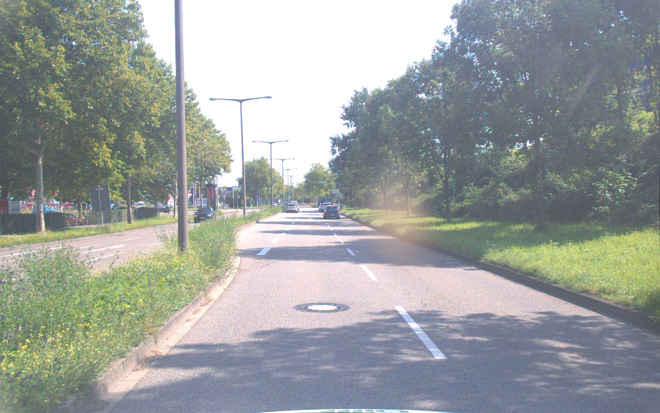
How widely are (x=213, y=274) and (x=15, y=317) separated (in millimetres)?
5377

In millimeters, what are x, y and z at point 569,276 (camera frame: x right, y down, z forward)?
(4231, 1265, 10034)

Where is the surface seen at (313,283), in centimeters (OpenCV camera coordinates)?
(-42, 148, 1078)

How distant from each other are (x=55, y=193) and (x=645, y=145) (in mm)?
53129

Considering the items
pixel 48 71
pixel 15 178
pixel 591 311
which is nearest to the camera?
pixel 591 311

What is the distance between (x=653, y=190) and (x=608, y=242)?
725cm

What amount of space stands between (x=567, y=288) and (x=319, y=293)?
170 inches

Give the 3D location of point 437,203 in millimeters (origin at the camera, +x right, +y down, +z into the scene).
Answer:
(8302, 23, 45259)

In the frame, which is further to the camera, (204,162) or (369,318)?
(204,162)

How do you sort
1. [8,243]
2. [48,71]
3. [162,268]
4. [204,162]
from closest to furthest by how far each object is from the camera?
[162,268]
[8,243]
[48,71]
[204,162]

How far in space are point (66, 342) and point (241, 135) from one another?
42868 mm

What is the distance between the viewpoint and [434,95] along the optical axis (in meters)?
33.0

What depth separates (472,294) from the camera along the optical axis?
9793mm

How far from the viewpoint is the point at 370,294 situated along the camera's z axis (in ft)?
31.3

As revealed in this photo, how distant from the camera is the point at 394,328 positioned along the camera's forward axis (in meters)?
7.01

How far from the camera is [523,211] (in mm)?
28233

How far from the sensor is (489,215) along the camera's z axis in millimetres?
33474

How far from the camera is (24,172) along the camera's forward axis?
42.3 meters

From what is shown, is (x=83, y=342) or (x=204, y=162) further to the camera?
(x=204, y=162)

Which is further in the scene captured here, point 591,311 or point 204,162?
point 204,162

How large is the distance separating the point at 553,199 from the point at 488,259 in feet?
42.3

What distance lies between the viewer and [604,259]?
11.6m

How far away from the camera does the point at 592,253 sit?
12.1 metres
